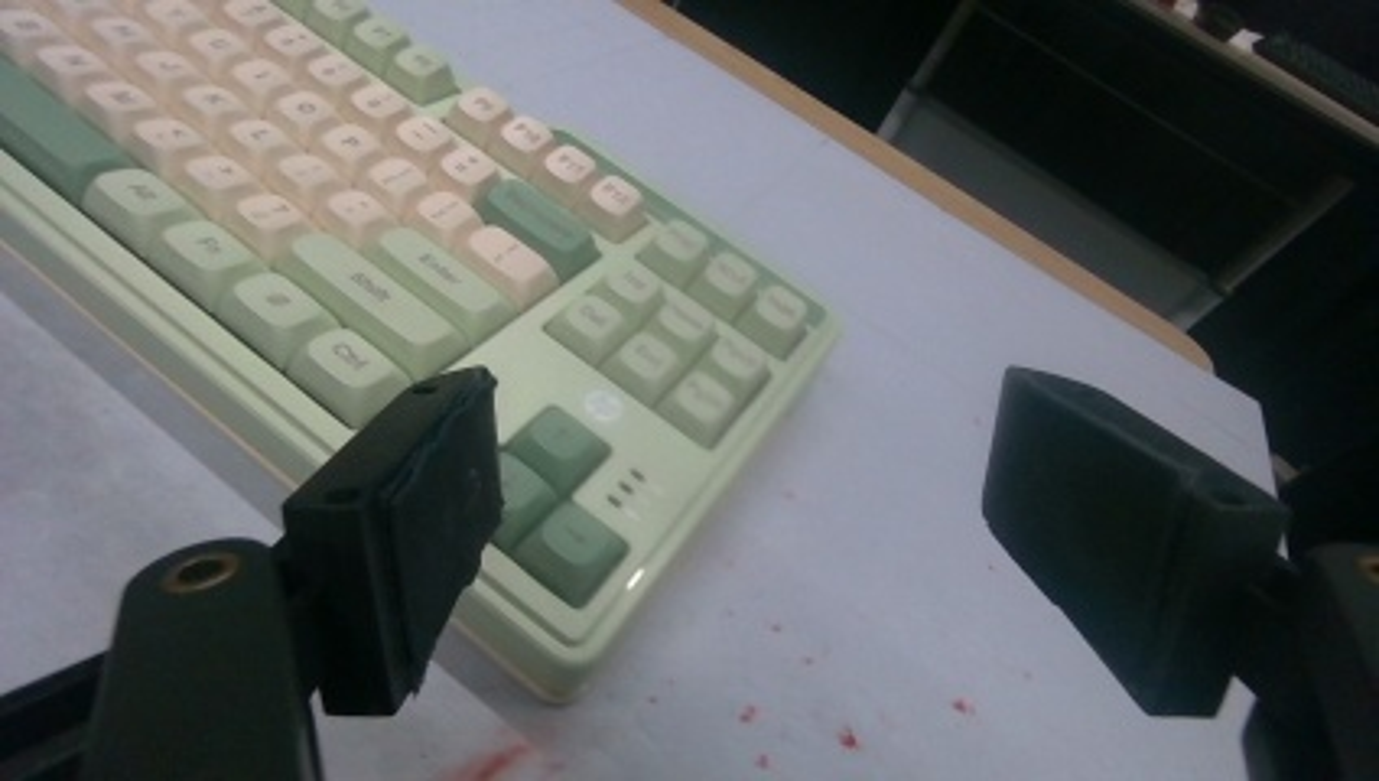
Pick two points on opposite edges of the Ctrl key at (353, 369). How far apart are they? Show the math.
Physical span ~ 1.7 cm
Edges: (323, 404), (372, 348)
Span in pixels = sqrt((372 - 323)**2 + (404 - 348)**2) = 74 px
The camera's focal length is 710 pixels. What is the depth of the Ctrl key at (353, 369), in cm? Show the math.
Distance = focal length * physical span / span in pixels = 710 * 1.7 / 74 = 16.3 cm
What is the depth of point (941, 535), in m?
0.24
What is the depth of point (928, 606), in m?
0.22
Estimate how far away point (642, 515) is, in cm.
17.1
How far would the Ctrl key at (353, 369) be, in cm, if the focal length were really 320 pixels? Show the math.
Distance = focal length * physical span / span in pixels = 320 * 1.7 / 74 = 7.4 cm
